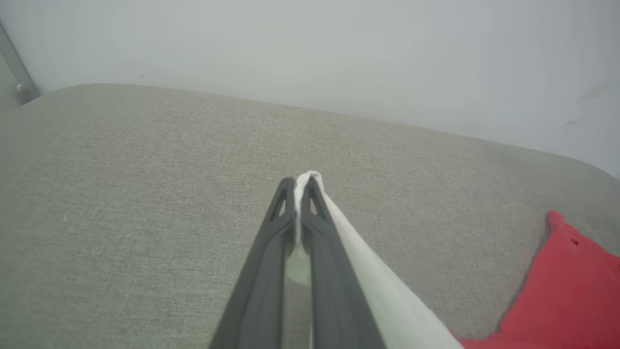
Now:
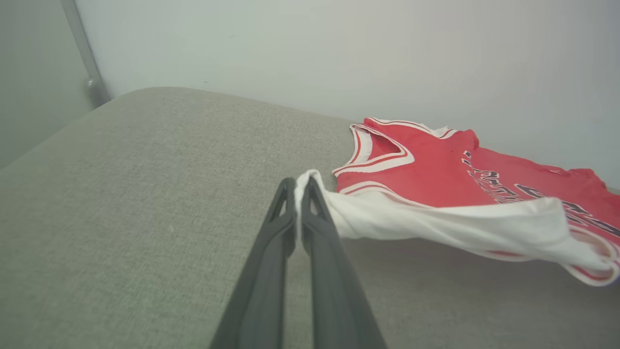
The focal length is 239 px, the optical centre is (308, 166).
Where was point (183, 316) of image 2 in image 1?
[66, 296]
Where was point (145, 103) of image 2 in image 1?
[60, 101]
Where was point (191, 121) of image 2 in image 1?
[106, 114]
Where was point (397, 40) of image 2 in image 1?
[326, 23]
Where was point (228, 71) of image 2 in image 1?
[163, 64]
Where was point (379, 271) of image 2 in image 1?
hidden
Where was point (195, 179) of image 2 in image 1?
[98, 170]
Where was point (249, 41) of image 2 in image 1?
[179, 31]
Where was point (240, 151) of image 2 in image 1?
[152, 140]
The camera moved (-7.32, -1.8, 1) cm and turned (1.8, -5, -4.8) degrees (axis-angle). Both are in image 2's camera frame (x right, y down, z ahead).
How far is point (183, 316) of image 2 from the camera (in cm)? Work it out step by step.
Same point in image 1: (66, 296)
Lens distortion: too large to triangulate
Estimated depth ≈ 14.7 cm
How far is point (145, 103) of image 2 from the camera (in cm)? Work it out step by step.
Same point in image 1: (60, 101)
Lens distortion: too large to triangulate
Estimated depth ≈ 33.7 cm
